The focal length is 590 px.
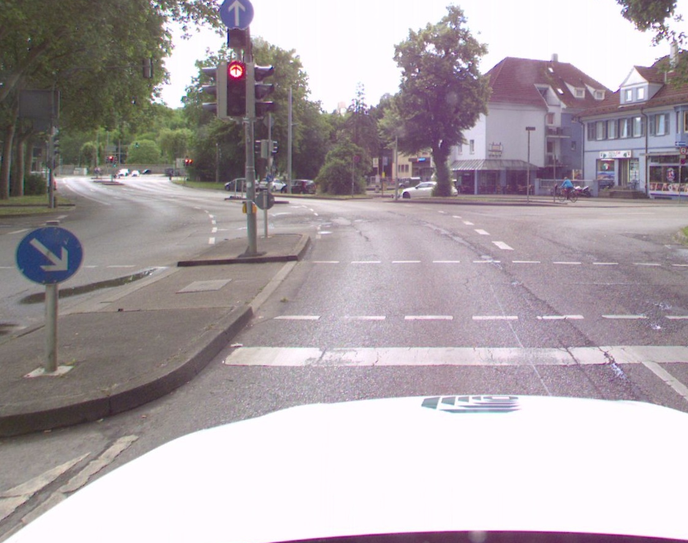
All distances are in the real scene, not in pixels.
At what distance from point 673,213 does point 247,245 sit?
20640 mm

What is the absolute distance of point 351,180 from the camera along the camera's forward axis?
44032 millimetres

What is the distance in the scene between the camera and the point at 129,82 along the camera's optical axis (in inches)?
1437

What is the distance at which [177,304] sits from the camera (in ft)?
24.8

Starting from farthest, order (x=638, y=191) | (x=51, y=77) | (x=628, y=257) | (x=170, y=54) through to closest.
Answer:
1. (x=638, y=191)
2. (x=170, y=54)
3. (x=51, y=77)
4. (x=628, y=257)

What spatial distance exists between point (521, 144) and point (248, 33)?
48.5 metres

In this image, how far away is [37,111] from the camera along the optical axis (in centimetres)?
2857

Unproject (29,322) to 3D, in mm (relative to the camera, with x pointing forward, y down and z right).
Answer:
(7517, 474, -3330)

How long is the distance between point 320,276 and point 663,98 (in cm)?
4201

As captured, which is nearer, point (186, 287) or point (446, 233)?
point (186, 287)

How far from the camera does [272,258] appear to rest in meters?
10.9

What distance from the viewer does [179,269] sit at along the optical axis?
10893mm

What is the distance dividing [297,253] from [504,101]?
156 ft

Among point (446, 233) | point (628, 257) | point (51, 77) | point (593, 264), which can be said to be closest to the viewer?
point (593, 264)

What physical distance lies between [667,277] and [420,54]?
95.5 ft

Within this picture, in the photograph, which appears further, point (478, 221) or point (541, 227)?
point (478, 221)

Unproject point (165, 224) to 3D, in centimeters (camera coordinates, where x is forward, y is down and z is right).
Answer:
(2096, -164, -562)

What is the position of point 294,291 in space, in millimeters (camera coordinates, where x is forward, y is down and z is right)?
(8118, 218, -572)

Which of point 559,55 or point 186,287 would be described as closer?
point 186,287

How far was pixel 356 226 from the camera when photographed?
59.7 feet

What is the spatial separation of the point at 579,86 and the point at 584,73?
555cm

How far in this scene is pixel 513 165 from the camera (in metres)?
54.7

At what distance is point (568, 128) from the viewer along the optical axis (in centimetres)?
5595
